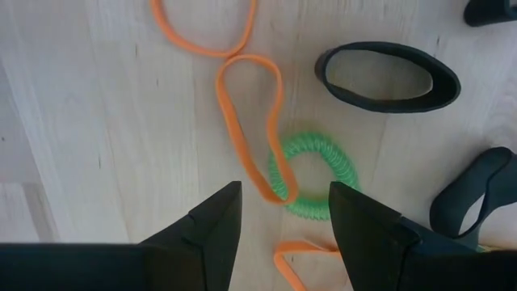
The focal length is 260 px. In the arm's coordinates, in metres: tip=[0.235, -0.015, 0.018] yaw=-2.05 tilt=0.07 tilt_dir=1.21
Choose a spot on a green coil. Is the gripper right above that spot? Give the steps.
Green coil: pixel (308, 207)
Where the gripper would land: (284, 168)
Error right in the picture ≈ 0.014 m
Error up in the picture ≈ -0.024 m
Picture right, in the arm's axes = (cos(yaw), sin(yaw)) = (cos(-2.05), sin(-2.05)) = (-0.461, -0.887)
Picture up, in the arm's axes = (-sin(yaw), cos(yaw)) = (0.887, -0.461)
Move = error right × picture right + error up × picture up = 0.014 × (-0.461, -0.887) + (-0.024) × (0.887, -0.461) = (-0.028, -0.001) m
Target = tip + move = (0.235, -0.015) + (-0.028, -0.001) = (0.207, -0.016) m
Distance to move = √((-0.028)² + (-0.001)²) = 0.028 m
Lined up (within 0.02 m)? 0.028 ≥ 0.02, so no
